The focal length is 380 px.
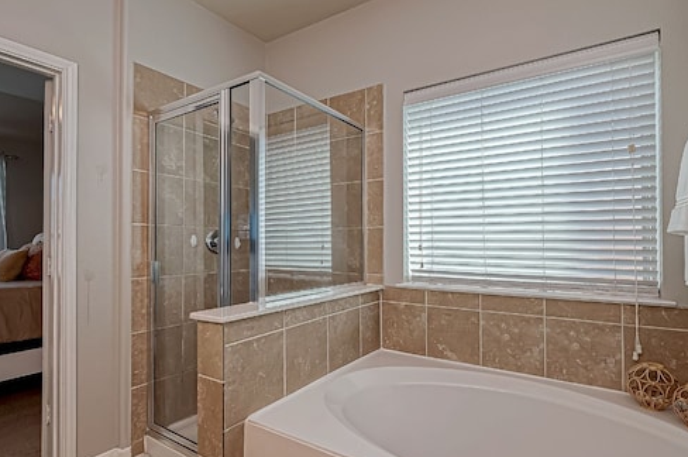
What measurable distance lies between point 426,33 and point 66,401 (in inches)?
101

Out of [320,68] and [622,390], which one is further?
[320,68]

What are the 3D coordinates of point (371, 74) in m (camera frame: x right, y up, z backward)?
(0.17, 0.92, -2.24)

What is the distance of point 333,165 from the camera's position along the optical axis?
84.5 inches

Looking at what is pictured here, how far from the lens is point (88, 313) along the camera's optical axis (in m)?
1.87

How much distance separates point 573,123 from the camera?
5.36 ft

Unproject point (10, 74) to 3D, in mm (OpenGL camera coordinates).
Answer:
(-2797, 1299, -3268)

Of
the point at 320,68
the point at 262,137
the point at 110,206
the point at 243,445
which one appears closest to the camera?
the point at 243,445

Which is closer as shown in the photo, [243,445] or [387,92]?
[243,445]

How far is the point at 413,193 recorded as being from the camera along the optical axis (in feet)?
6.86

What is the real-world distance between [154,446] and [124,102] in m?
1.81

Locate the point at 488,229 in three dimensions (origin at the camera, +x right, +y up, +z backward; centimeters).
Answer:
(72, 0, -186)

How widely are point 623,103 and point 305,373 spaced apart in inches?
68.9

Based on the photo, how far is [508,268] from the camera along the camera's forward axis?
5.90 ft

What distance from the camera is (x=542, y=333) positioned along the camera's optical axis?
1664 millimetres

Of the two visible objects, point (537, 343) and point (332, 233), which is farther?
point (332, 233)

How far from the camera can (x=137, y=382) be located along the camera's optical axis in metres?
2.02

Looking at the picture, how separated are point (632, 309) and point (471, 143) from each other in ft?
3.33

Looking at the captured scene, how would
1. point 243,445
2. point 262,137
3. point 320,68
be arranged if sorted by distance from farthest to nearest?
point 320,68
point 262,137
point 243,445

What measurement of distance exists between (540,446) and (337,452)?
2.93ft

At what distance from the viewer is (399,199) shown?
2.12 metres

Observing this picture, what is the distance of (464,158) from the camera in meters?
1.94

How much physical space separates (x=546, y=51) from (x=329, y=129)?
1.12m
